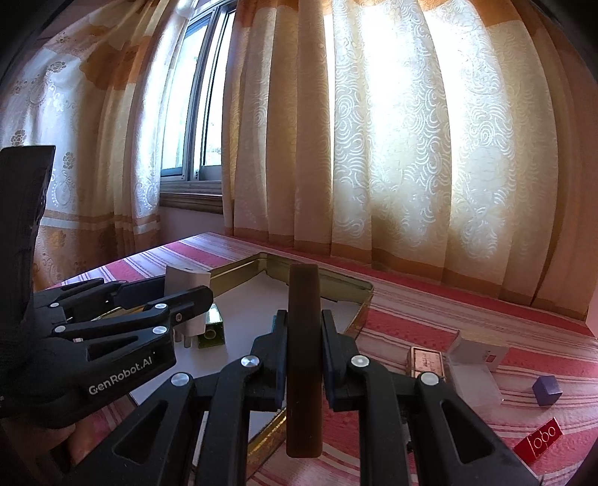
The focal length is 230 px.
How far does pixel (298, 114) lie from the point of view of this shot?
Its depth is about 42.7 centimetres.
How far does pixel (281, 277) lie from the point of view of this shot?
Its depth is about 38.0 centimetres.
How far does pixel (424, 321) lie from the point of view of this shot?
Its depth is about 30.4 centimetres.
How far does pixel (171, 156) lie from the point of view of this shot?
Its depth is about 85.8 centimetres.
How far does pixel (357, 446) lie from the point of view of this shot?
Its depth is about 13.2 centimetres.
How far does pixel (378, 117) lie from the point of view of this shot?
Its depth is about 40.8 centimetres.
